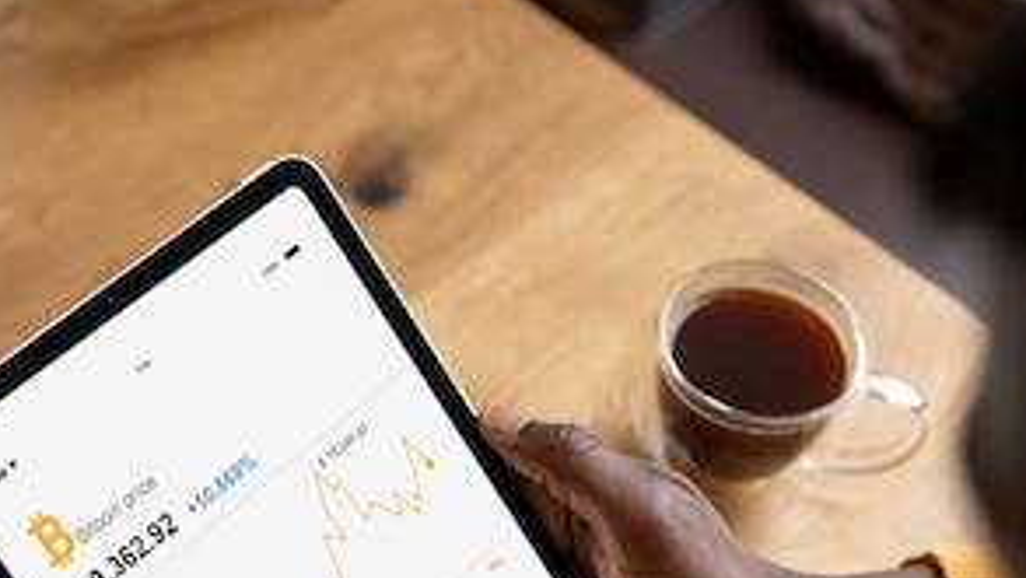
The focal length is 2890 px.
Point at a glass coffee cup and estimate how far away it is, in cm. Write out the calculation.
Location: (772, 376)
Edges: (656, 327), (922, 436)
Span in the image = sqrt((922 - 656)^2 + (436 - 327)^2) = 287 px
True span: about 10.2 cm
Distance from the camera = focal length * true span / span in the image = 2890 * 10.2 / 287 = 102.7 cm
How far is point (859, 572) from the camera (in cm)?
101.9
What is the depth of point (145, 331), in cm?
92.1
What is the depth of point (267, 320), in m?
0.939
